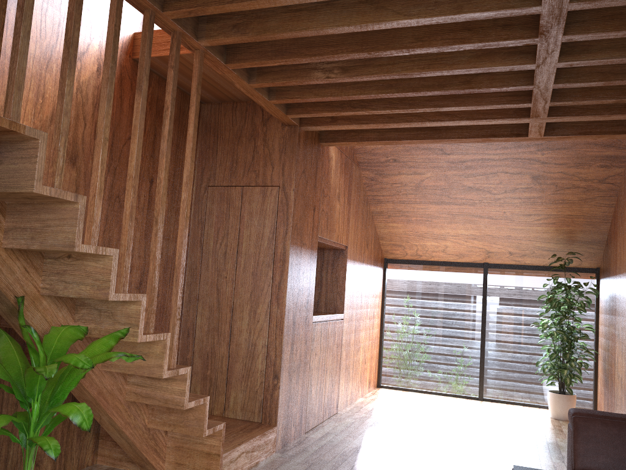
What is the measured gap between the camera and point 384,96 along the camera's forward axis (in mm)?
3221

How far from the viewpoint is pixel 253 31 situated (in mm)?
2550

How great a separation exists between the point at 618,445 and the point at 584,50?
195 centimetres

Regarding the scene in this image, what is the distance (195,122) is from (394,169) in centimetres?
299

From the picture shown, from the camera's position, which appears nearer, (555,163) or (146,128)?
(146,128)

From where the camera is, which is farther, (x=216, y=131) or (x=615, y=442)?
(x=216, y=131)

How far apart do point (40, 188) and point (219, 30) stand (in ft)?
4.09

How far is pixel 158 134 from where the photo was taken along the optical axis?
3.72m

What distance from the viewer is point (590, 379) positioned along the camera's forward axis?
581 cm

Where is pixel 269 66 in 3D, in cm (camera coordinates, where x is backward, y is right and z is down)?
(-314, -30, -99)

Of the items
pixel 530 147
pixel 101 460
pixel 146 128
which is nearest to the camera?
pixel 101 460

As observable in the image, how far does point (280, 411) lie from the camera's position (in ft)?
12.4

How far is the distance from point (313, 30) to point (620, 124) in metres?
2.37

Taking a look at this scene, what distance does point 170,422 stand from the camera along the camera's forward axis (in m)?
2.90

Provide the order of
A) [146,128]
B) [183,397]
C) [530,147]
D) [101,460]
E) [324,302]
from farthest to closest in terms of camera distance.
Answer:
[324,302], [530,147], [146,128], [101,460], [183,397]

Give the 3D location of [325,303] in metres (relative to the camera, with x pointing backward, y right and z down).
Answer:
(-5.20, 0.04, 0.62)

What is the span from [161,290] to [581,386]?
180 inches

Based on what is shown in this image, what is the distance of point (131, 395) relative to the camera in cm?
276

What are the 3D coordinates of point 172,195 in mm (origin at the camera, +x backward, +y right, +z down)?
(-3895, -1072, -306)

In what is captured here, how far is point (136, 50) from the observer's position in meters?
3.43

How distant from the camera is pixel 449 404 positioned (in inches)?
227

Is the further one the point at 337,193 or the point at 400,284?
the point at 400,284

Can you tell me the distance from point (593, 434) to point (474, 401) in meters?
3.40
